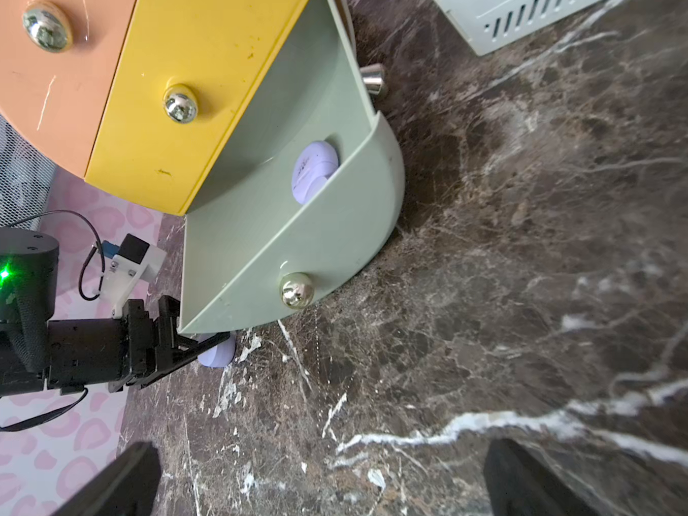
The real-world width of the metal knob @ <44, 19> is close to 2.2 centimeters.
The metal knob @ <44, 19> sits 18.2 centimeters from the camera.
